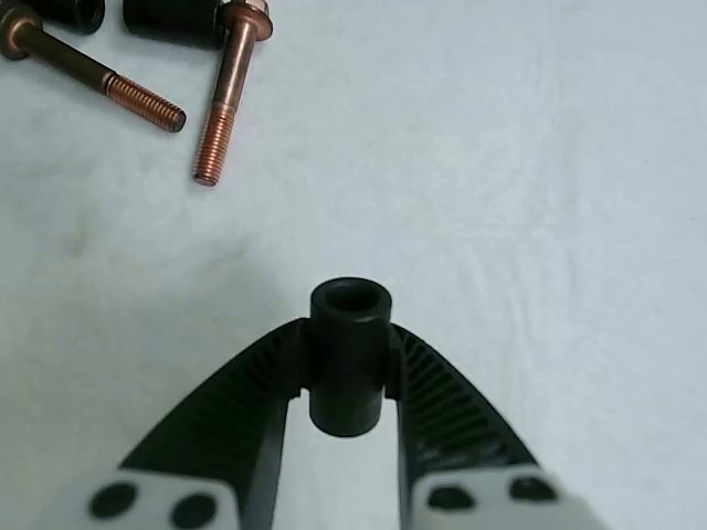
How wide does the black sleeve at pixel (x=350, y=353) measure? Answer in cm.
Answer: 2.0 cm.
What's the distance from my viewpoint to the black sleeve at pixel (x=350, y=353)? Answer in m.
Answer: 0.120 m.
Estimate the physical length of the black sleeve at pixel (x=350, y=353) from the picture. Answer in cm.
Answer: 4.3 cm.
